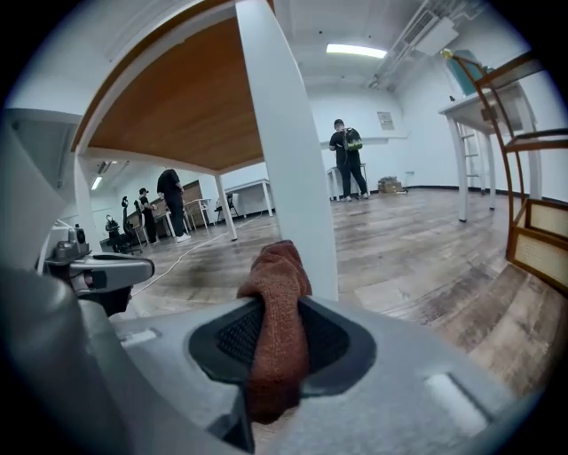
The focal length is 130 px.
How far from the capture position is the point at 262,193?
133.39 inches

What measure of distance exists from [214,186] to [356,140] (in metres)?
3.43

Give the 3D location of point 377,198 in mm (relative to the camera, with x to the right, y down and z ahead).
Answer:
(1665, -552, 2133)

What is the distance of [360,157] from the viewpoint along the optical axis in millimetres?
2934

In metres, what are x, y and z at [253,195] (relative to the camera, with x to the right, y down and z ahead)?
(-0.868, -0.892, 3.411)

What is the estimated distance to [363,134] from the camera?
8.913 ft

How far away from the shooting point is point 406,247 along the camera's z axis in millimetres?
495

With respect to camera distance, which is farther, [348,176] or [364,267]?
[348,176]

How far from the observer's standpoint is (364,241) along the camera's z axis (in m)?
0.68

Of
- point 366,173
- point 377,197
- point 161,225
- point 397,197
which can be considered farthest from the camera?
point 161,225

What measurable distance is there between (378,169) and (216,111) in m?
3.89

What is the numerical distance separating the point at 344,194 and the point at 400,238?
2.08 m

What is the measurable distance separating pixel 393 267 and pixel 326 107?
12.825ft

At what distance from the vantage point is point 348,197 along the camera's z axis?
95.75 inches

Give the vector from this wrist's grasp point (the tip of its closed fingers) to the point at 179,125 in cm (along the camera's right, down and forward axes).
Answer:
(-44.5, -49.1, 28.4)

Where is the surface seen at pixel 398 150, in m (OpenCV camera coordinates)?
(3.086, -2.163, 2.734)

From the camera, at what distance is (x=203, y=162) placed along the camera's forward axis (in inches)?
33.86

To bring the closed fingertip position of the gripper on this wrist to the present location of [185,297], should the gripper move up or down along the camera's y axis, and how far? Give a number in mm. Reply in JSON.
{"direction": "down", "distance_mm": 247}

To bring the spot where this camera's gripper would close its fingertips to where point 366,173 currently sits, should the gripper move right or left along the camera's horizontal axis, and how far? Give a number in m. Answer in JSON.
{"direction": "right", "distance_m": 2.108}

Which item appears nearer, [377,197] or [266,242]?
[266,242]

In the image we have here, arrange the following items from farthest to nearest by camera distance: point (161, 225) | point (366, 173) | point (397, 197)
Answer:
point (161, 225), point (366, 173), point (397, 197)

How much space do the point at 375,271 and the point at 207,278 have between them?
0.77 meters

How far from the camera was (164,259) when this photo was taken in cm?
109.4

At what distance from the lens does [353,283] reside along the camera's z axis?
0.39 metres

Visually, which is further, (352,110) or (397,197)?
(352,110)

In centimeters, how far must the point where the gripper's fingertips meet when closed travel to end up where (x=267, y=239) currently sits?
102.2

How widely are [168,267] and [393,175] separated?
477.0cm
